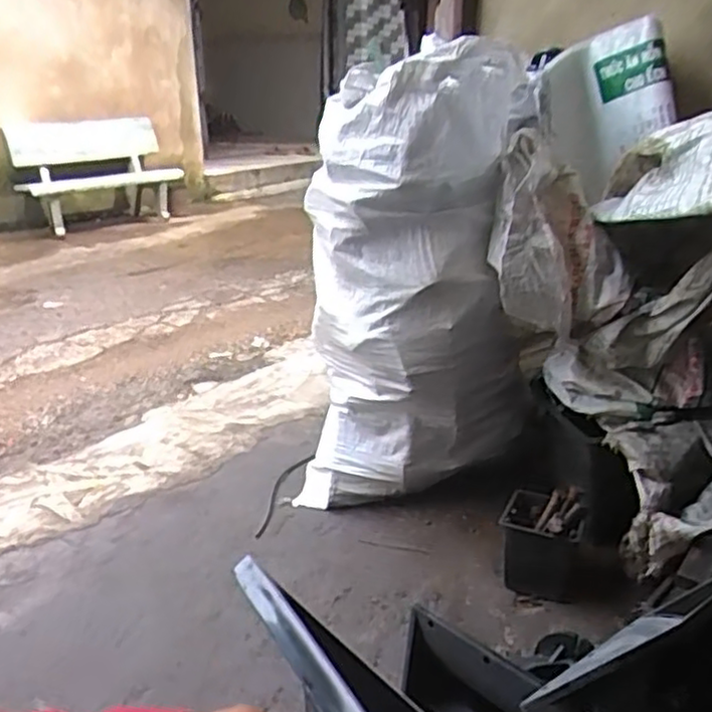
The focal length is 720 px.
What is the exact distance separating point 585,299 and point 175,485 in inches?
37.44

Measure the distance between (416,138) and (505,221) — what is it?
0.216 meters

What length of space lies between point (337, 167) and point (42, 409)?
152.6cm

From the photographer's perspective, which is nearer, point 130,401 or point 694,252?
point 694,252

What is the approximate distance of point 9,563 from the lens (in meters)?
1.352

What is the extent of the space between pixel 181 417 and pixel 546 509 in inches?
45.89

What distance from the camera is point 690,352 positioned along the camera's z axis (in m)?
1.210

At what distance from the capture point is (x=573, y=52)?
165.5 cm

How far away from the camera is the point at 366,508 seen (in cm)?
148.7

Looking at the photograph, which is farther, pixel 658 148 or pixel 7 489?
pixel 7 489

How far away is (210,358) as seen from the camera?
109.31 inches

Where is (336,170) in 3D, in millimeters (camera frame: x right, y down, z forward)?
(-37, -347, 1353)

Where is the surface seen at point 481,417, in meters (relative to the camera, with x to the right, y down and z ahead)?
(0.252, 0.124, 1.456)

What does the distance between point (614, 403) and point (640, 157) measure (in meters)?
0.428

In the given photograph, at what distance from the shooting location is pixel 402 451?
1.439 m

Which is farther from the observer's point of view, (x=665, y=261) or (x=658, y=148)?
(x=665, y=261)

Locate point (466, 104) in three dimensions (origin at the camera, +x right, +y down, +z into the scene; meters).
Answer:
(0.195, -0.447, 1.283)

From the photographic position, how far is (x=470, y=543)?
55.14 inches

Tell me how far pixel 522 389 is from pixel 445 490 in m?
0.267

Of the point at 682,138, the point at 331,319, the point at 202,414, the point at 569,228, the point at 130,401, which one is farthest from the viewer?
the point at 130,401

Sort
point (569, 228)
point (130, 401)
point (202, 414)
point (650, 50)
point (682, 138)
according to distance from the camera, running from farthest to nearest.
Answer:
1. point (130, 401)
2. point (202, 414)
3. point (650, 50)
4. point (569, 228)
5. point (682, 138)

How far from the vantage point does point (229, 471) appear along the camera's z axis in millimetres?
1655

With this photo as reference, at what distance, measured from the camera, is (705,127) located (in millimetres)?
1063
